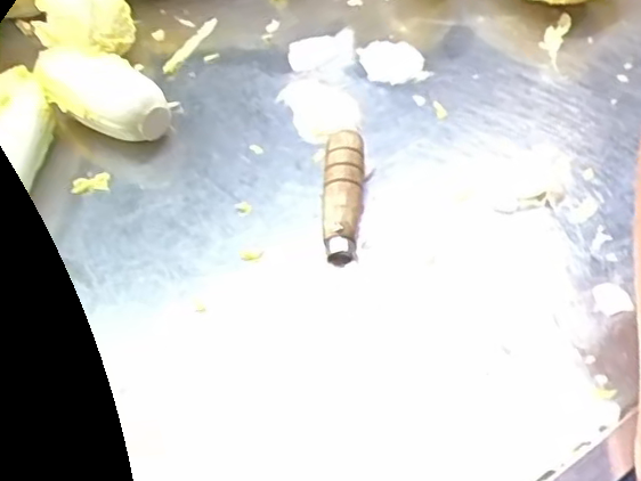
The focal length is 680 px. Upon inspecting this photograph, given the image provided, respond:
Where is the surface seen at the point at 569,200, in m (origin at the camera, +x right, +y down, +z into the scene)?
(0.163, -0.026, 0.445)

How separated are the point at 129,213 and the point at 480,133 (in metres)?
0.250

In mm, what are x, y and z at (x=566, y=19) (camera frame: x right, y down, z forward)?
(195, -175, 539)

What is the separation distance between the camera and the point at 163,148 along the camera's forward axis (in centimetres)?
49.6

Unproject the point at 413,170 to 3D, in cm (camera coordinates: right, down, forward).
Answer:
(6.4, -4.8, 46.6)

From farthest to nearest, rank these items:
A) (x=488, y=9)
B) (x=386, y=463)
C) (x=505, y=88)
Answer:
(x=488, y=9) → (x=505, y=88) → (x=386, y=463)

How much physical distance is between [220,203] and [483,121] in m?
0.195

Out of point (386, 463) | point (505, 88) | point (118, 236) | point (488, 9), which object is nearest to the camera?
point (386, 463)

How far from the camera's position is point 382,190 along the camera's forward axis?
0.461 meters

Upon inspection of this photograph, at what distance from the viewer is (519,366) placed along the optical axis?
38.6 cm

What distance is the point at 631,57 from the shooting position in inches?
20.21

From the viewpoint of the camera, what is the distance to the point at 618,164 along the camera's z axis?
458 millimetres

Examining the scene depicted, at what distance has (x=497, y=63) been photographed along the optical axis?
0.524 meters

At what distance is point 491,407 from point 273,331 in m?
0.135

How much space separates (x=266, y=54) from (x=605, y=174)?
0.269 metres

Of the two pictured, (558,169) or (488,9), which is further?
(488,9)

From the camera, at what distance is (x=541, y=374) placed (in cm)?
38.4

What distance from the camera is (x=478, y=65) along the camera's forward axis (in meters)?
0.526

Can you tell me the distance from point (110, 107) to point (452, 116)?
0.796ft

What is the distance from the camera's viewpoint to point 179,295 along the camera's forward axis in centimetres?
43.0

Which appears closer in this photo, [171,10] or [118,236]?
[118,236]

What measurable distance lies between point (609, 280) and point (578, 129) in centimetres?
12.5

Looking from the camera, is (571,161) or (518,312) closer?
(518,312)
